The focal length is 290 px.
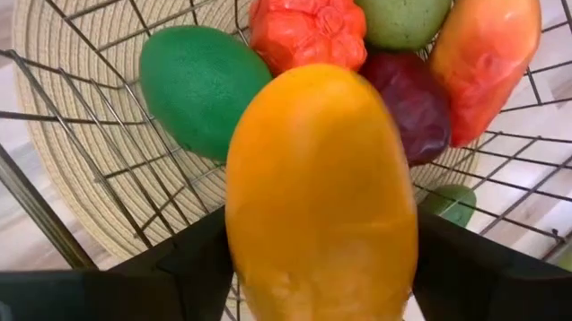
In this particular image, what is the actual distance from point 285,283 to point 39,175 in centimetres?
19.0

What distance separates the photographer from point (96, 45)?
0.190 meters

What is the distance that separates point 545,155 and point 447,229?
13.19 inches

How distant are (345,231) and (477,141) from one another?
0.910 ft

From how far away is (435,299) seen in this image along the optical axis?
7.8 cm

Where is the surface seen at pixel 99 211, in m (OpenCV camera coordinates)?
(-0.124, 0.034, 0.192)

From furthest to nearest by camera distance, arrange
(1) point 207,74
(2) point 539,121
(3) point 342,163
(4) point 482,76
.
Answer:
(2) point 539,121 → (4) point 482,76 → (1) point 207,74 → (3) point 342,163

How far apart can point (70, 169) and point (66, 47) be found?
0.078 m

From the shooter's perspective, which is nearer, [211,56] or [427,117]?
[211,56]

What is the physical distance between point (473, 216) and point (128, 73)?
0.327 meters

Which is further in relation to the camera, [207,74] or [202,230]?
[207,74]

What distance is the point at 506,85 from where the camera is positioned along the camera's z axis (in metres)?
0.187

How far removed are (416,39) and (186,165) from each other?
18.2cm

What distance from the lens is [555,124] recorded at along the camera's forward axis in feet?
1.030

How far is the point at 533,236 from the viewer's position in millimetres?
310

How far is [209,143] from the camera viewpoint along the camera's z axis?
16.1 centimetres

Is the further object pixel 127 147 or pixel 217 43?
pixel 127 147

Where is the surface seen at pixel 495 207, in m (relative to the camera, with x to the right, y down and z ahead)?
(0.215, 0.048, 0.293)

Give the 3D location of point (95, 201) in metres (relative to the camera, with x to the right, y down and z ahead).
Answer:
(-0.126, 0.027, 0.191)

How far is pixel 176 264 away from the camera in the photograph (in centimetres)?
6.1

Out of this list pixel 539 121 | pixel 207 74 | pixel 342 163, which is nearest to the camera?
pixel 342 163

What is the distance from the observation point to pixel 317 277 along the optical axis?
0.240 ft

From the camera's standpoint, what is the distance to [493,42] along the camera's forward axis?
17.4 centimetres
